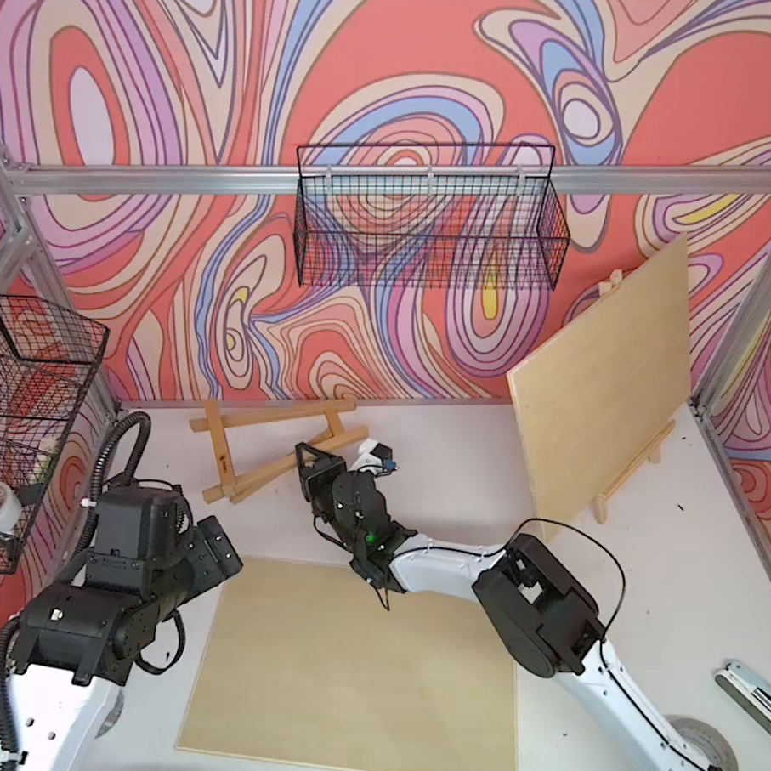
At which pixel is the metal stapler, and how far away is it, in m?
(759, 697), 0.841 m
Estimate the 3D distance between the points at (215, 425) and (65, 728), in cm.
61.7
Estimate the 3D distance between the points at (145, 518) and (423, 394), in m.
0.814
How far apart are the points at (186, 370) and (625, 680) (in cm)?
92.9
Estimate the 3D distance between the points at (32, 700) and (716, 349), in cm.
121.8
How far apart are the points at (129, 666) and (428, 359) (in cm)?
84.3
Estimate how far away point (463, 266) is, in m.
1.047
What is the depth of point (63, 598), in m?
0.468
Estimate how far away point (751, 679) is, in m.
0.862
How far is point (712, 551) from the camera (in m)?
1.023
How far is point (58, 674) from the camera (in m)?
0.438
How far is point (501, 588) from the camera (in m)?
0.641
